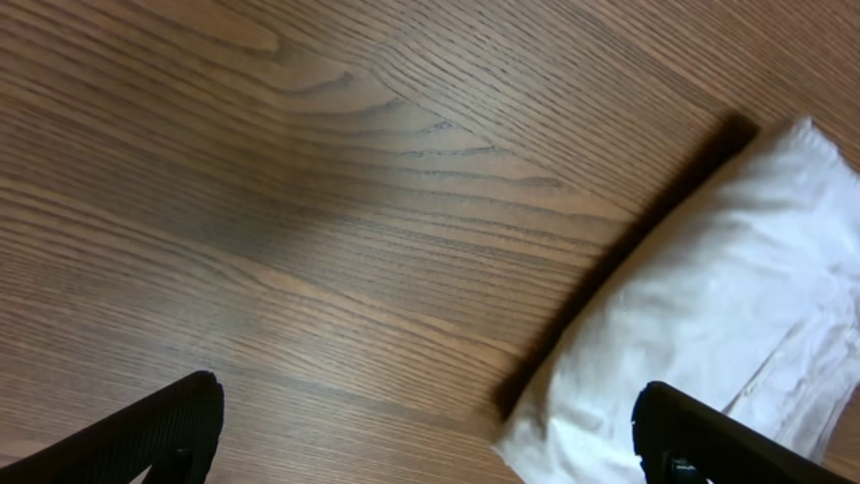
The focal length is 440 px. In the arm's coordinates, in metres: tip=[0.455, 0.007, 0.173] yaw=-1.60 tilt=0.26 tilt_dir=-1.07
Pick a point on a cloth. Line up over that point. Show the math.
Cloth: pixel (720, 316)
Spot straight below the gripper: (363, 204)
Gap right in the image ≈ 0.239 m
Gap up in the image ≈ -0.081 m
Image right, in the arm's axes = (cos(yaw), sin(yaw)) = (cos(-1.60), sin(-1.60)) = (-0.029, -1.000)
Image up, in the arm's axes = (-sin(yaw), cos(yaw)) = (1.000, -0.029)
Move = gap right × image right + gap up × image up = 0.239 × (-0.029, -1.000) + (-0.081) × (1.000, -0.029) = (-0.088, -0.237) m
Target = tip + move = (0.455, 0.007) + (-0.088, -0.237) = (0.367, -0.230) m
Distance to move = √((-0.088)² + (-0.237)²) = 0.253 m
Lined up to begin with (within 0.02 m)? 0.253 ≥ 0.02, so no
